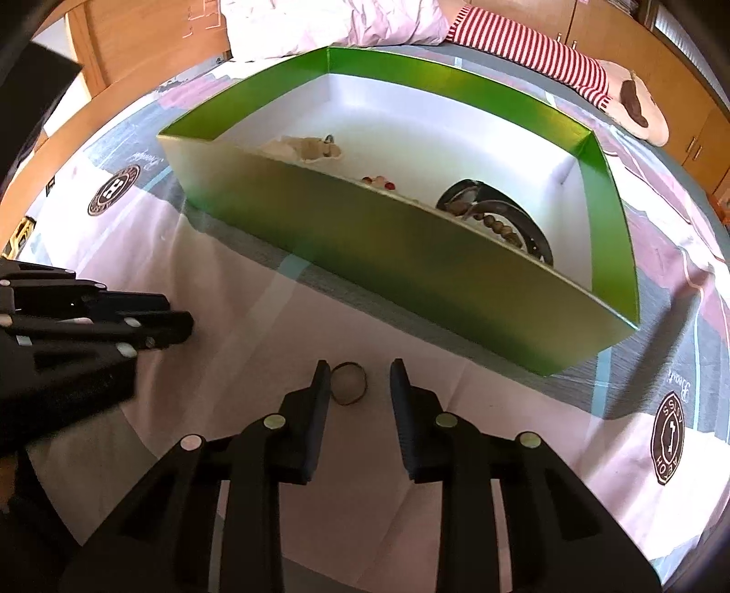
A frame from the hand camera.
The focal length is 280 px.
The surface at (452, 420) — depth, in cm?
7.7 cm

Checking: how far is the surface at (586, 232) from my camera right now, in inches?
5.4 in

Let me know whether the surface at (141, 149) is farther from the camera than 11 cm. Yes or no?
Yes

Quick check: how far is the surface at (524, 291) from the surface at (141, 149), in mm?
425 mm

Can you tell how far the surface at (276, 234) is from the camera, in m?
0.153 m

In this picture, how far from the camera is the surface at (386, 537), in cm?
9.4 cm

